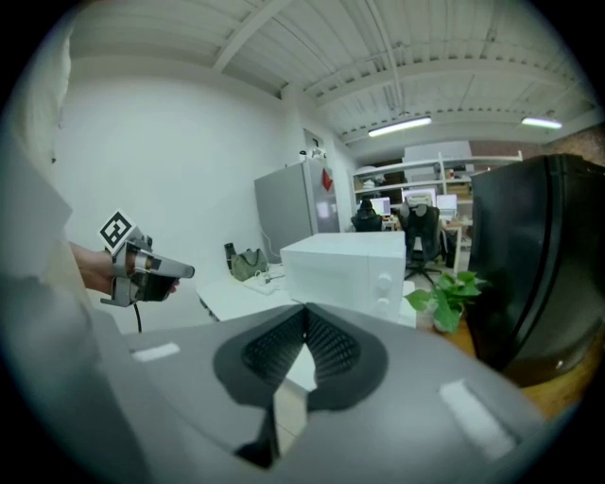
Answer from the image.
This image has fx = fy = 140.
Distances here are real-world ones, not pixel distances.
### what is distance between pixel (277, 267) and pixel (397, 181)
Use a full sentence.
Pixel (277, 267) and pixel (397, 181) are 460.3 centimetres apart.

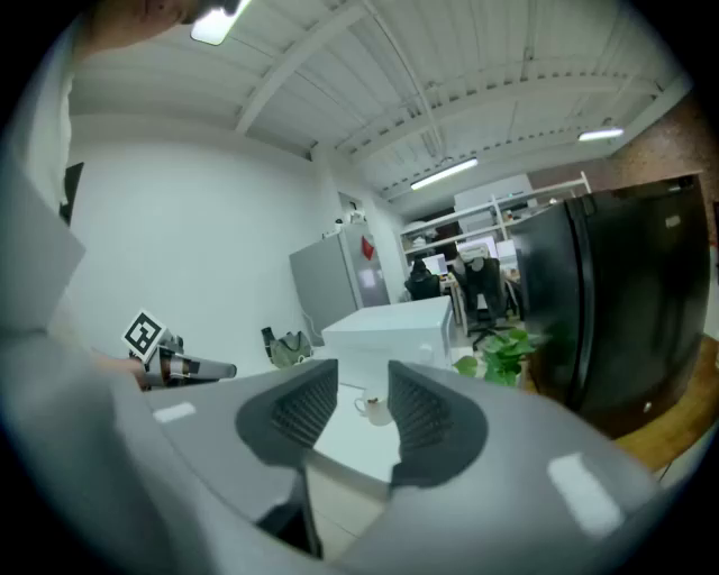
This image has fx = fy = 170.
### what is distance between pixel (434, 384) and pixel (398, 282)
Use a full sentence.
Pixel (434, 384) and pixel (398, 282) are 302.8 centimetres apart.

